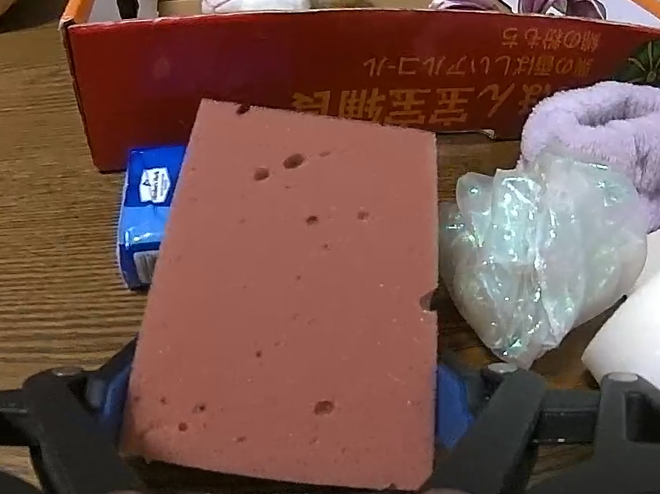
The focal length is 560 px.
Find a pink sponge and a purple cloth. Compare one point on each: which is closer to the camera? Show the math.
Pink sponge: pixel (287, 346), depth ≈ 12.0 cm
Purple cloth: pixel (632, 129), depth ≈ 17.8 cm
Depths: 12.0 < 17.8
Answer: pink sponge
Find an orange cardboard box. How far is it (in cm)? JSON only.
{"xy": [142, 52], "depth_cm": 20.0}
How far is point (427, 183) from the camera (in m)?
0.14
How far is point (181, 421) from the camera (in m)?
0.11
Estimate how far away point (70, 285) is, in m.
0.19
